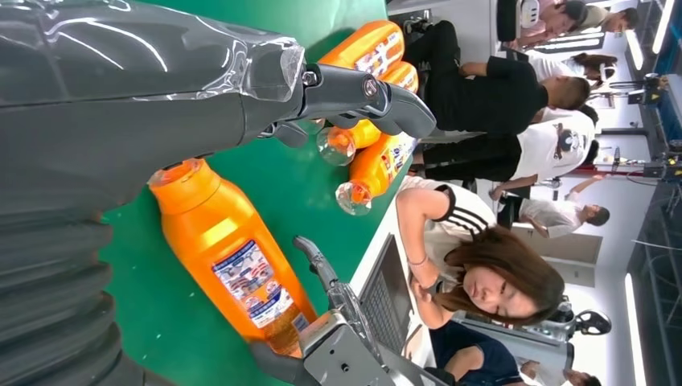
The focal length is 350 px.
Input: Distance of the spot at pixel (x=351, y=134) relative to the spot at pixel (x=528, y=94)? Measure in centimetres.
Output: 155 cm
Input: What's the camera's distance to the spot at pixel (x=351, y=134)? Measure in centimetres.
Output: 53 cm
Input: How far off is the spot at pixel (x=528, y=94) from whoever took this picture? Measure in centimetres.
Output: 172 cm
